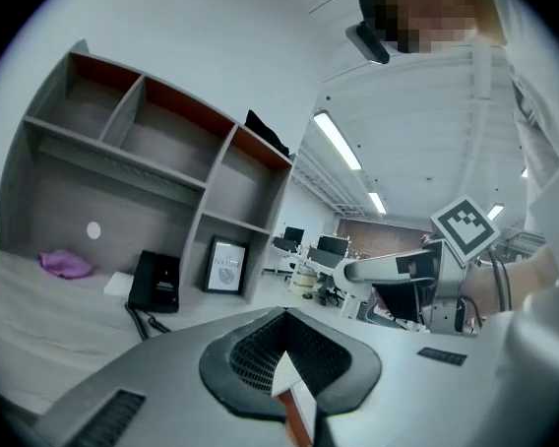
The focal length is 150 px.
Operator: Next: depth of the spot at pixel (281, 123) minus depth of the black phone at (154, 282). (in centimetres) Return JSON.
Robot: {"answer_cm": 34.8}
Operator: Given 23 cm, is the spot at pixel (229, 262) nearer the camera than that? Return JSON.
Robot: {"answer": false}
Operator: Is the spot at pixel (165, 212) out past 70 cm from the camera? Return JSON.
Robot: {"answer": false}
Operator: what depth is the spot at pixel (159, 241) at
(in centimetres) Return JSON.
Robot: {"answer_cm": 41.0}
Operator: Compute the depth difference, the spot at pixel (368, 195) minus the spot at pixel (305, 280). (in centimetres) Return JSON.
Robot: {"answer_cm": 66.9}
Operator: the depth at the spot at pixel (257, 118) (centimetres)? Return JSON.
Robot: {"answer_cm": 49.6}
